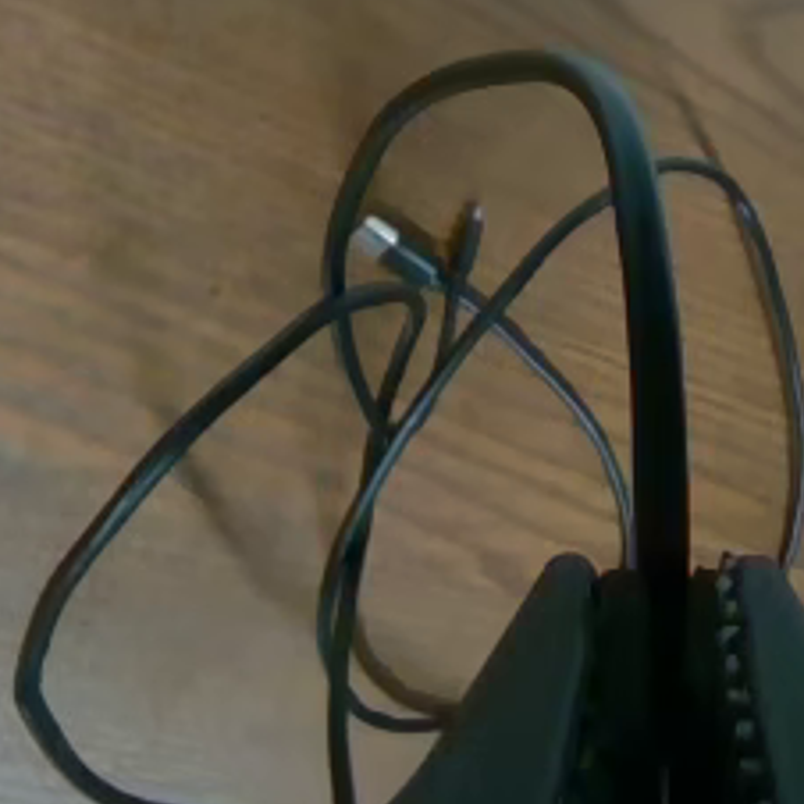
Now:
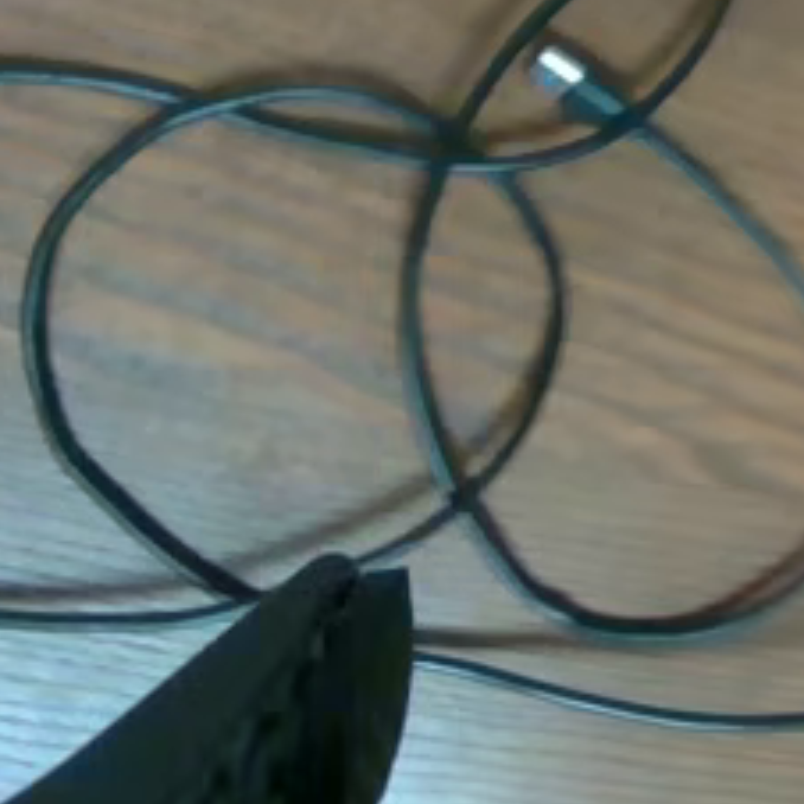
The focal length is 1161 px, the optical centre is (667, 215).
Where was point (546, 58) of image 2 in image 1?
[369, 222]
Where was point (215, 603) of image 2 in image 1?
[39, 680]
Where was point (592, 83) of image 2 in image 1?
[407, 245]
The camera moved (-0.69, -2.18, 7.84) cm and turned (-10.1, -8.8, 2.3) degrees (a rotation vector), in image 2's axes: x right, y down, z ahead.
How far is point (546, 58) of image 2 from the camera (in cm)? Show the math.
Match in image 1: (369, 222)
Lens distortion: small
With the camera's turn undone = (369, 222) rotated by (10.1, 8.8, -2.3) degrees = (547, 26)
Parallax in y = 26 - 58 = -32 px
Pixels from centre = 26 - 215 = -189 px
Depth = (focal length * move down - pixels from centre * move ahead) / parallax = (1161 * (-2.18) - (-189) * 7.84) / (-32) = (-2530.98 - (-1481.76)) / (-32) = -1049.22 / (-32) = 32.8 cm
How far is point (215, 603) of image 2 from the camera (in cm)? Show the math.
Match in image 1: (39, 680)
Lens distortion: too large to triangulate
Depth by eye ~ 29.8 cm
